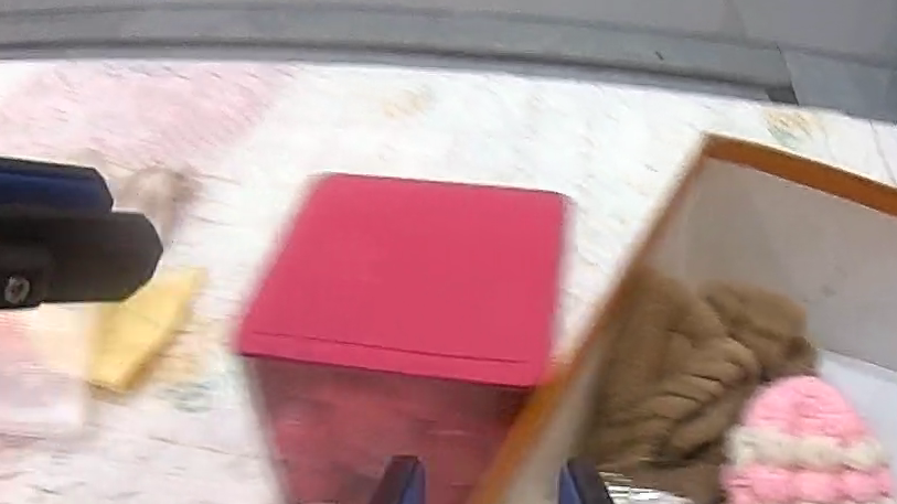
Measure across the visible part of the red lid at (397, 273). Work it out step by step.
Real size ≈ 10.7 cm
Opposite edges: (275, 259), (557, 292)
Size in pixels = sqrt((557 - 275)^2 + (292 - 259)^2) = 284 px
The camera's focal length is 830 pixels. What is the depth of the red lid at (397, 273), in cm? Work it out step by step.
Distance from the camera = focal length * real size / size in pixels = 830 * 10.7 / 284 = 31.3 cm
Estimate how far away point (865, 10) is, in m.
1.54
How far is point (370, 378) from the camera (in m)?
0.27
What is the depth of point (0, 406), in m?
0.38
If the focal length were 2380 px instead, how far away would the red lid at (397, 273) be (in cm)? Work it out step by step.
Distance from the camera = focal length * real size / size in pixels = 2380 * 10.7 / 284 = 89.7 cm
